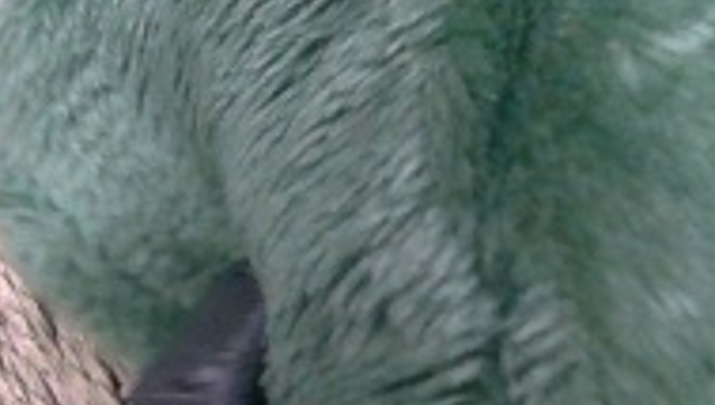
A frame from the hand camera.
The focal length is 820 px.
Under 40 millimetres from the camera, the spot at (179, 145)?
no
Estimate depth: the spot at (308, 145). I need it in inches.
Depth: 3.0 inches.
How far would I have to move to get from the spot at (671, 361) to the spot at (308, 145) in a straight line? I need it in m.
That's roughly 0.037 metres.
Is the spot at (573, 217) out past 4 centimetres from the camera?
yes
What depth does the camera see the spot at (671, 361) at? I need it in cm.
It's 6.4 centimetres away.
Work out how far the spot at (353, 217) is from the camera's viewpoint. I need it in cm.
The spot at (353, 217) sits about 7.2 centimetres away.
